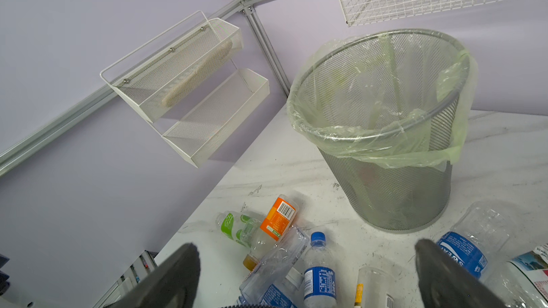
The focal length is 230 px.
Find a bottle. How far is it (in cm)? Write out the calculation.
Location: (320, 296)
Endpoints: (304, 281), (335, 281)
Size in pixels = 335 − 304 = 31 px
Physical size ≈ 5.4 cm
Depth = focal length × physical size ÷ size in pixels = 230 × 5.4 ÷ 31 = 40.1 cm
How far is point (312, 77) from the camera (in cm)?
44.8
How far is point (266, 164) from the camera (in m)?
0.750
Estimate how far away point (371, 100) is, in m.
0.509
